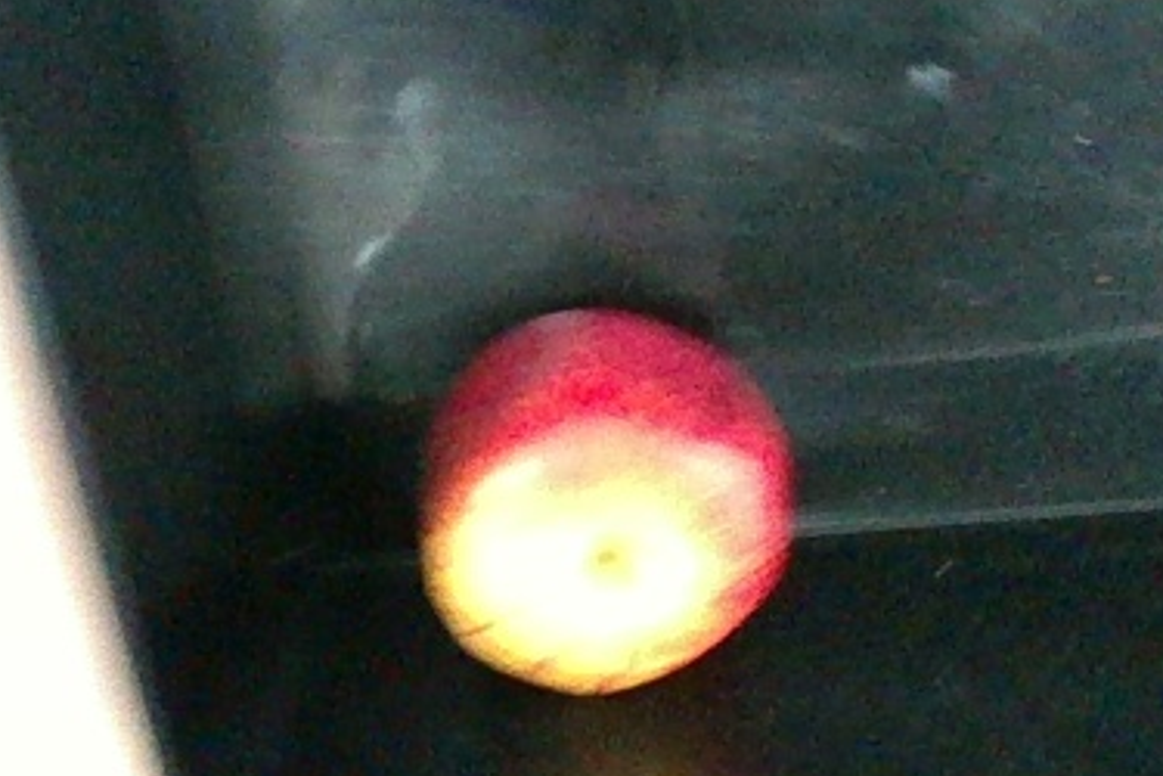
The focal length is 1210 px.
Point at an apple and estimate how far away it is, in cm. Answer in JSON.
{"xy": [609, 460], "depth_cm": 22.5}
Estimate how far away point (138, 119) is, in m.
0.214
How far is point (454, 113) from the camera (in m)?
0.254
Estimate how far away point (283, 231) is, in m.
0.263
